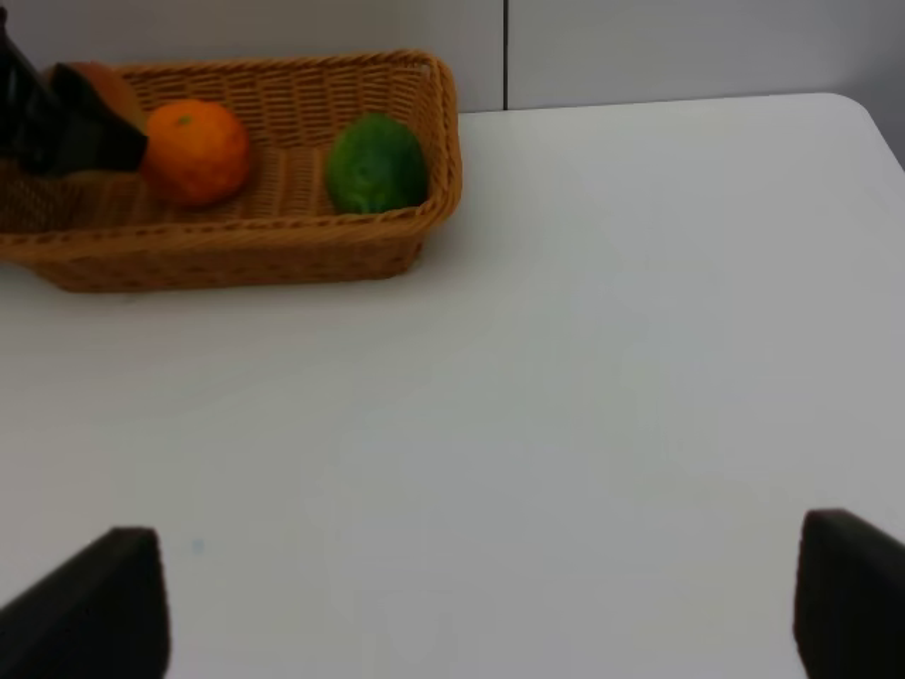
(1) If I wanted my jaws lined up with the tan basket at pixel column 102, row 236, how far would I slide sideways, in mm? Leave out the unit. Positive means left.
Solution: 197
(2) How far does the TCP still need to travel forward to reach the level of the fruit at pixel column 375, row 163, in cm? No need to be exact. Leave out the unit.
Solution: 41
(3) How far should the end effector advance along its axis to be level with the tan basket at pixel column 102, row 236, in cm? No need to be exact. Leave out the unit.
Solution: 37
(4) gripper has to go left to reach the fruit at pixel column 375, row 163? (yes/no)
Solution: Yes
